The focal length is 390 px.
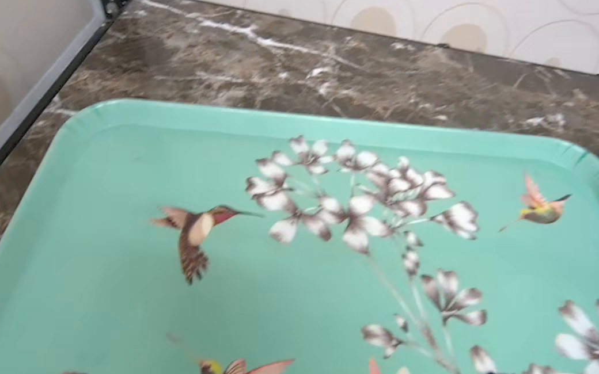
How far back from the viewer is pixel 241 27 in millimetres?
424

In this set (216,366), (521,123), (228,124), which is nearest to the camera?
(216,366)

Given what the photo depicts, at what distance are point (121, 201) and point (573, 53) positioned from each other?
0.524 metres

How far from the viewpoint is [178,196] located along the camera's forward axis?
28.1 cm

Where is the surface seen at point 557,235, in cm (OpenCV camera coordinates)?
(19.7, 3.5, 30.1)

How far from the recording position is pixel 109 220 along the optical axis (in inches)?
10.36

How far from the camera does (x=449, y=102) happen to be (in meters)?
0.388

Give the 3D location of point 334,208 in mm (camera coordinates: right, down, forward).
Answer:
(26, 15, 291)

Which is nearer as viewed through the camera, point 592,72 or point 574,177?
point 574,177

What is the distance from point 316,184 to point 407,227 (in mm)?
74

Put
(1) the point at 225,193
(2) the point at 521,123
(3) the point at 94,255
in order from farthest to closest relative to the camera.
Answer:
(2) the point at 521,123
(1) the point at 225,193
(3) the point at 94,255

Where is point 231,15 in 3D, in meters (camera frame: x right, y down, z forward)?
(-0.078, -0.183, 0.435)

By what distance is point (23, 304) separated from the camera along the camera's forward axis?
0.740ft

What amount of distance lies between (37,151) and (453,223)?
32.3 centimetres

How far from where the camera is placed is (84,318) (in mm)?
226

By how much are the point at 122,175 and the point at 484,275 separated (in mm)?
268

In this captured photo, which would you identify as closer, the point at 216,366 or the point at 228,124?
the point at 216,366

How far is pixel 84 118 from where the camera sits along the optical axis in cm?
29.8

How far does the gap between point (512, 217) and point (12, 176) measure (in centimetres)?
37.9

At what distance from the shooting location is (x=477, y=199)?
0.313 metres

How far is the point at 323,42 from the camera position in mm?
425

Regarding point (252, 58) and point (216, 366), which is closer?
point (216, 366)

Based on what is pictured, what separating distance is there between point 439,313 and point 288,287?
3.86 inches
